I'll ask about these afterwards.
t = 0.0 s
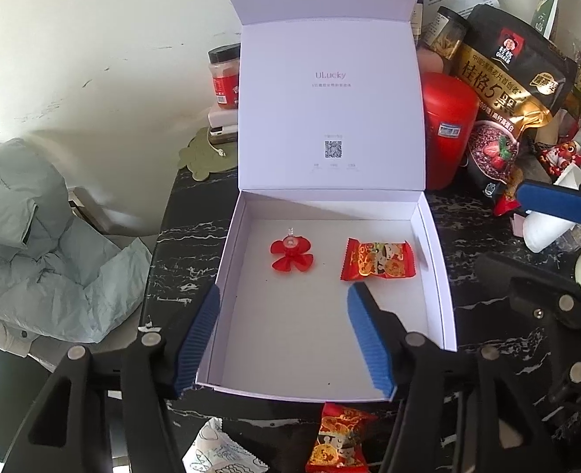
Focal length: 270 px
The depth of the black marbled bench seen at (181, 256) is 340 mm.
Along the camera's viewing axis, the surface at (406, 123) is 273 mm out.
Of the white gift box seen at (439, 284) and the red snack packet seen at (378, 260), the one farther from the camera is the red snack packet.
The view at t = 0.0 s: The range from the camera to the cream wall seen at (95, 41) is 310 mm.
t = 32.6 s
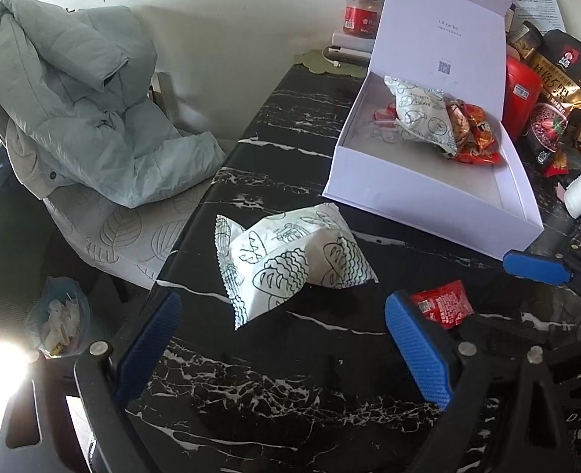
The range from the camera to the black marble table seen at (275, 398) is 153 mm.
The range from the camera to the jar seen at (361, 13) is 384 mm.
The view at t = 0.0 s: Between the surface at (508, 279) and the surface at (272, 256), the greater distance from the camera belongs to the surface at (272, 256).
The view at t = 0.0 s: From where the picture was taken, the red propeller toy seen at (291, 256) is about 315 mm away.
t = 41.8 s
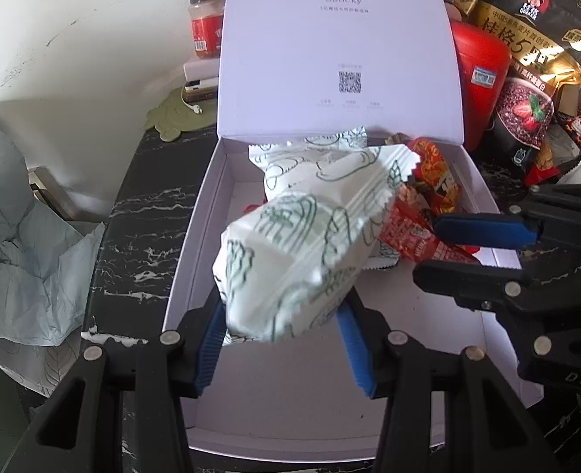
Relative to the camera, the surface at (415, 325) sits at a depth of 175 mm.
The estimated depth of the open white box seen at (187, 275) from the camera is 156 mm.
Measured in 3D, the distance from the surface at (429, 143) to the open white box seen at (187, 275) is 200 mm.
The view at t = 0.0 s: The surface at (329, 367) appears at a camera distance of 246 mm.
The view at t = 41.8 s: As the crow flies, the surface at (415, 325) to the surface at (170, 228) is 222 mm.
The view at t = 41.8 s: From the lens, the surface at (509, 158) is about 260 mm away.
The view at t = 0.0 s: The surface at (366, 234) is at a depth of 329 mm.
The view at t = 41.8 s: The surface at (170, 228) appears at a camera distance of 233 mm.
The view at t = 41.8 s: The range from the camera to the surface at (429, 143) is 185 mm.
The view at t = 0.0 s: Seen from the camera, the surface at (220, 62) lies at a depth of 352 mm.
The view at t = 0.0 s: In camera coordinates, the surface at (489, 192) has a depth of 327 mm.
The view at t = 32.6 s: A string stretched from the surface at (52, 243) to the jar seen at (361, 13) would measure 1028 mm.
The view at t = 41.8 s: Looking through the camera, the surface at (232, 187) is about 243 mm away.
